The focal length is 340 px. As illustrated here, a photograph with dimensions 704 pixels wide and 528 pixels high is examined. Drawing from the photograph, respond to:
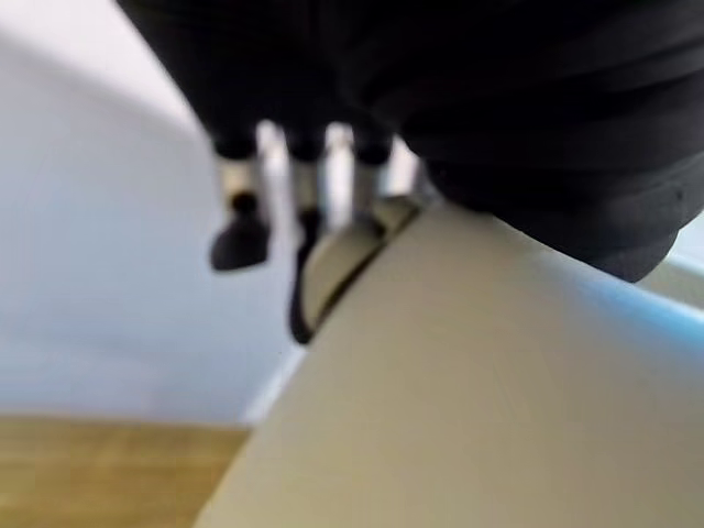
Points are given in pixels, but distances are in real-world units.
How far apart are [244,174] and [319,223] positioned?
3.8 cm

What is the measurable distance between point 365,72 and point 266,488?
0.082 meters

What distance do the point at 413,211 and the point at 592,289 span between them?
1.89 inches

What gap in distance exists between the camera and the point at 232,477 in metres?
0.078

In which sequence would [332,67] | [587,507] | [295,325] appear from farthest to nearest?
[295,325] > [332,67] > [587,507]

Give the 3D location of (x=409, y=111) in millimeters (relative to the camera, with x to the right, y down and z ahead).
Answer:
(9, -32, 65)

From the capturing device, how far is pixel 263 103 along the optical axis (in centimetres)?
8.6

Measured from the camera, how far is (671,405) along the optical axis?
54 mm

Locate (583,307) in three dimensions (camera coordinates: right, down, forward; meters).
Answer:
(0.040, 0.004, 0.062)

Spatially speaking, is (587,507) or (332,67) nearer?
(587,507)

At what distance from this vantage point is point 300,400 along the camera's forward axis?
73mm

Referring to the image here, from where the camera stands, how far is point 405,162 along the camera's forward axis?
0.395ft

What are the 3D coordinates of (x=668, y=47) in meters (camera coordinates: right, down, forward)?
(0.041, -0.032, 0.045)

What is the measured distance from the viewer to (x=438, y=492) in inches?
2.02

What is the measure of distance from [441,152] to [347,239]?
4.0cm

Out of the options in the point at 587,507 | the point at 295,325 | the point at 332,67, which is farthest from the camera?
the point at 295,325

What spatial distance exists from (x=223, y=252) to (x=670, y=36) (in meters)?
0.131

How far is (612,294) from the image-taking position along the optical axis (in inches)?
2.53

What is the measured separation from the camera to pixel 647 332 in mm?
60

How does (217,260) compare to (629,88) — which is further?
(217,260)

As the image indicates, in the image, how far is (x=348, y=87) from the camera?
0.067 m

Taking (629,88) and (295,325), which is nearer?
(629,88)

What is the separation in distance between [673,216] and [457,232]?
0.044 meters
